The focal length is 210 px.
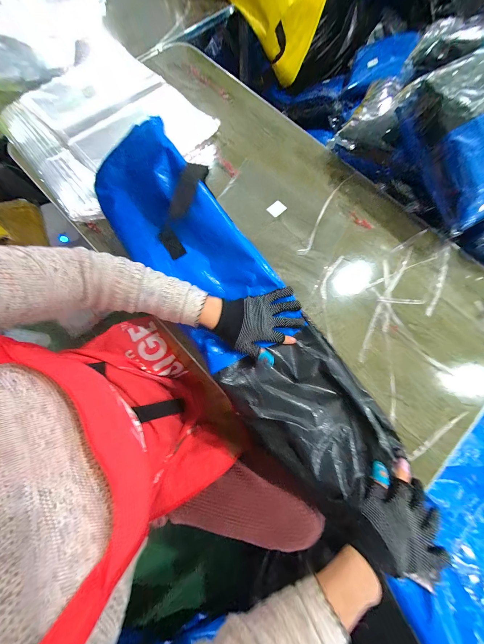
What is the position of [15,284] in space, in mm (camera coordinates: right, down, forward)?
(-225, -37, 210)

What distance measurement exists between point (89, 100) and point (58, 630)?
0.875m

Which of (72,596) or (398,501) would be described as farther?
(398,501)

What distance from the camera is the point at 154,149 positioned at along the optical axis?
33.5cm

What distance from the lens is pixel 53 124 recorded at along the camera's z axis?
0.507 metres

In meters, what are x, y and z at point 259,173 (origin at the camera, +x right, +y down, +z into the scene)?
(0.041, -0.354, 0.504)

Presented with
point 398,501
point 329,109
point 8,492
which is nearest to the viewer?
point 8,492

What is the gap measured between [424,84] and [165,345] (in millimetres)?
701

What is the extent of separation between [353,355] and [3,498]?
0.475 m

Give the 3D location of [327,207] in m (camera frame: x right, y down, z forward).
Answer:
(0.201, -0.271, 0.499)

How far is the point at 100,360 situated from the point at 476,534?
0.940m

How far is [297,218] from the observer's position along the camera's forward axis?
49.1cm

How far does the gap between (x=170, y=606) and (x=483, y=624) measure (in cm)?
76.7

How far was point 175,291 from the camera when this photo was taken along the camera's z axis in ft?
1.098

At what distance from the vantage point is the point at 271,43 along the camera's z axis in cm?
82.2

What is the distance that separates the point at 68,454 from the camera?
0.193 meters

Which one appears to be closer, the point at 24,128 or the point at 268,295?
the point at 268,295

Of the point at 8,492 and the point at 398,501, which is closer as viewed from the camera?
the point at 8,492

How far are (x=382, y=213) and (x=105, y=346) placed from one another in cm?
69.3

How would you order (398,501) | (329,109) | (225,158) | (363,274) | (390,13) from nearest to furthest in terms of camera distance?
(398,501) → (363,274) → (225,158) → (329,109) → (390,13)

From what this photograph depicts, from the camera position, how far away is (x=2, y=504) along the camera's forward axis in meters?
0.138

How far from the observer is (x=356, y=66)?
3.097 ft

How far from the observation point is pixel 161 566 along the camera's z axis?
701 mm
